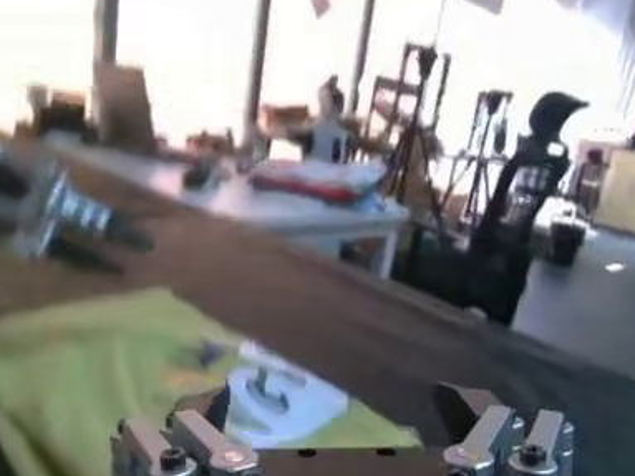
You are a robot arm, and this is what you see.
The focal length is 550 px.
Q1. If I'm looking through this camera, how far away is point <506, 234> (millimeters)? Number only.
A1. 2018

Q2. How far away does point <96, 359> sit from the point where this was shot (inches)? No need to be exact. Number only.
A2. 15

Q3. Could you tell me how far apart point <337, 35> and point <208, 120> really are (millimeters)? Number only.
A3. 1561

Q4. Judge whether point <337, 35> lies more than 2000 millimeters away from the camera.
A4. Yes.

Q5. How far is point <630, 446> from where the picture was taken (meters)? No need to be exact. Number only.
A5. 0.41

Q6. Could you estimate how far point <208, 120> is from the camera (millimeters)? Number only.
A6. 4512

